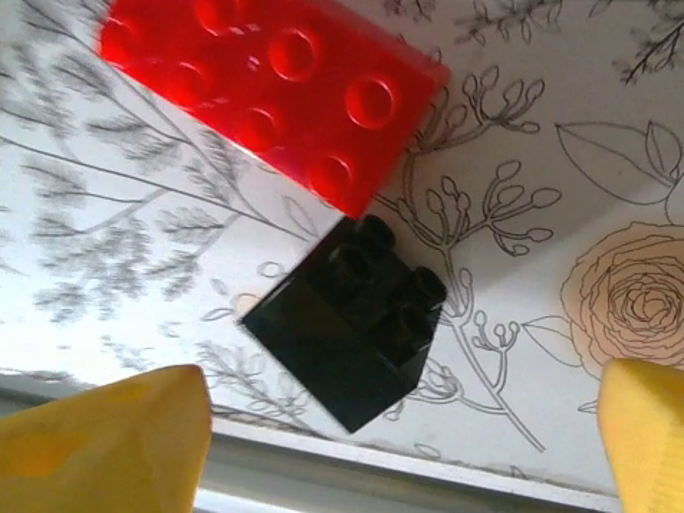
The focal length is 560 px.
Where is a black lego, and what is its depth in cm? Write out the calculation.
Location: (351, 321)
Edge pixels: (302, 263), (419, 380)
Size in the image = √((419 - 302)² + (380 - 263)²) = 165 px
Actual size ≈ 3.2 cm
Distance = focal length × actual size / size in the image = 560 × 3.2 / 165 = 10.9 cm
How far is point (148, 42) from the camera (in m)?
0.104
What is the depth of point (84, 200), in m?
0.147
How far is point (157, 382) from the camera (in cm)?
8.2
